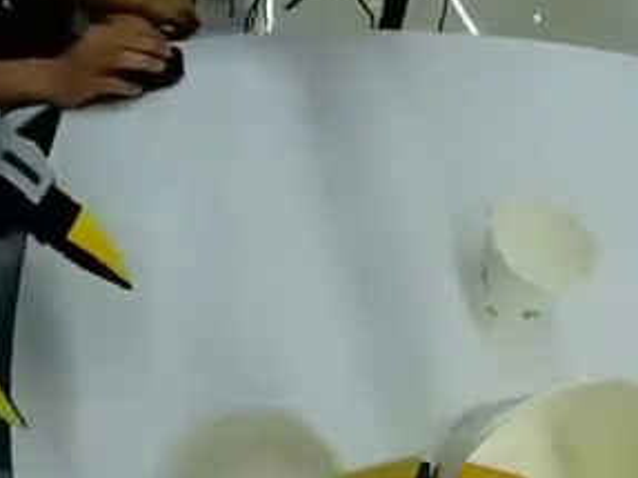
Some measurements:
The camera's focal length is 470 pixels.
**Question:** Say whether the spot at <352, 339> is located less than 20 centimeters from the camera that shot this.
[A] No
[B] Yes
**Answer:** A

**Question:** Where along the depth axis is the spot at <596, 58>, counting from the camera?
[A] 98.6 centimeters
[B] 320.6 centimeters
[C] 177.8 centimeters
[D] 54.7 centimeters
**Answer:** D

**Question:** How far into the scene is the spot at <545, 301>, counting from the camera?
[A] 56.0 centimeters
[B] 12.3 centimeters
[C] 26.2 centimeters
**Answer:** C

**Question:** Figure out whether the spot at <72, 174> or the spot at <241, 347> is nearer the camera.
[A] the spot at <72, 174>
[B] the spot at <241, 347>
**Answer:** B

**Question:** Need to know the nearer one: the spot at <527, 70> or the spot at <503, 292>.
[A] the spot at <503, 292>
[B] the spot at <527, 70>
**Answer:** A

**Question:** What's the as-the-crow-flies distance from the spot at <596, 58> to the spot at <241, 347>?
[A] 40.2 centimeters
[B] 26.7 centimeters
[C] 60.5 centimeters
**Answer:** C

